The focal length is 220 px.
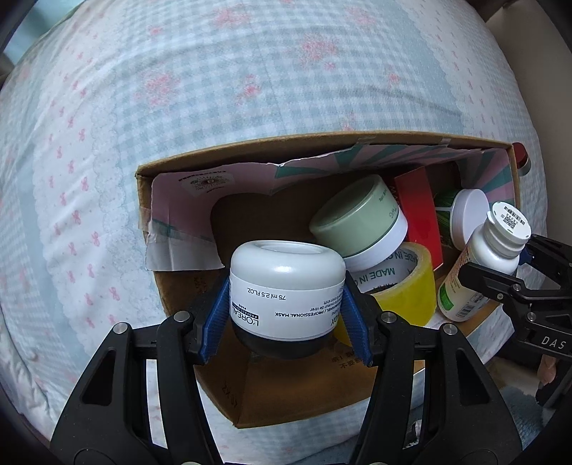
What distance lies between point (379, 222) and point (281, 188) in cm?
8.0

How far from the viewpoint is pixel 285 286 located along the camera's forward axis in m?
0.079

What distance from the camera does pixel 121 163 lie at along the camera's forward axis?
16.7 cm

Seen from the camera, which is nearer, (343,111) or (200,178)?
(200,178)

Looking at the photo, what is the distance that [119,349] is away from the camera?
0.051 m

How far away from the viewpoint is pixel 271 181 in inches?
5.46

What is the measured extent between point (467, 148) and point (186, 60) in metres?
0.274

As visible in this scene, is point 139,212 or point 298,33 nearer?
point 139,212

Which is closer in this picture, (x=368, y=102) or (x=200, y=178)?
(x=200, y=178)

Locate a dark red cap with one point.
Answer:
(520, 159)

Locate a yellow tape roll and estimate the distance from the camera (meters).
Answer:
[404,286], 0.118 meters

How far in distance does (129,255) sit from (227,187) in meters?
0.129

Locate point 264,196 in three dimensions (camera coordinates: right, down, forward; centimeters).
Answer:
(-1.8, -1.9, 18.2)

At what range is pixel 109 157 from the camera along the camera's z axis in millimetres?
164

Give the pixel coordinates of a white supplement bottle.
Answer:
[490,250]

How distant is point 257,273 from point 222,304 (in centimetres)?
2.7

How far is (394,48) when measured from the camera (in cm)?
19.6

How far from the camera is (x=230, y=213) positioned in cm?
17.9

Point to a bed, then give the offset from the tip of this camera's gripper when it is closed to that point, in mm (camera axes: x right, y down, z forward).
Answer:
(178, 89), offset (-104, -161, 39)

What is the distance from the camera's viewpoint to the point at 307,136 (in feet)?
0.299

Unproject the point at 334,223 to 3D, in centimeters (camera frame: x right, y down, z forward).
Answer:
(3.1, 0.3, 14.2)
